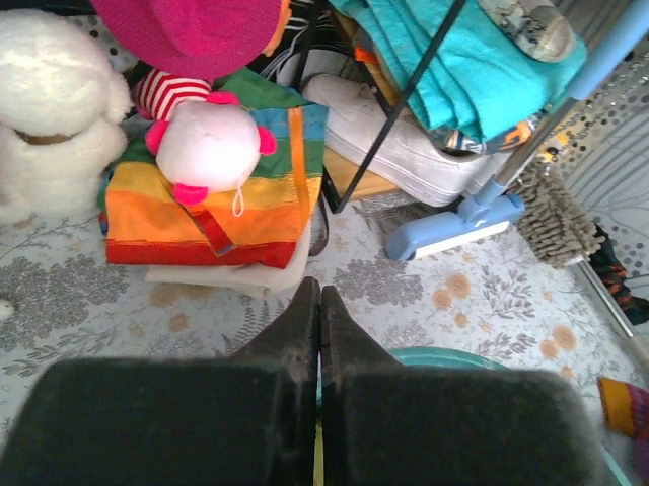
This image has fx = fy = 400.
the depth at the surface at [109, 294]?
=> About 0.448 m
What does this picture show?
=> A dark gripper points toward a floral-patterned floor with soft toys, a striped bag, shoes, folded fabric and cleaning tools around it.
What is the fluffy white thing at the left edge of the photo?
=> It looks like a plush stuffed toy.
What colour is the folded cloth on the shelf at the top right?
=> Turquoise
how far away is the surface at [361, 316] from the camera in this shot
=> About 0.522 m
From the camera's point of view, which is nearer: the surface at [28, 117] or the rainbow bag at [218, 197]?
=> The surface at [28, 117]
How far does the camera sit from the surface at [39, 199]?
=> About 0.421 m
